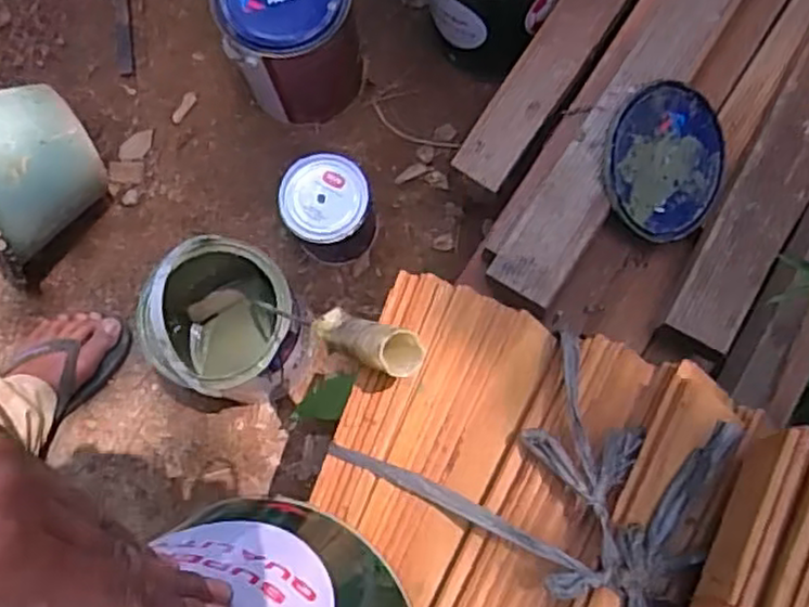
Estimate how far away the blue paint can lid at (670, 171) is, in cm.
78.6
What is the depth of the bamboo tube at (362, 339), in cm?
52.2
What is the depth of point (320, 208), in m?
0.91
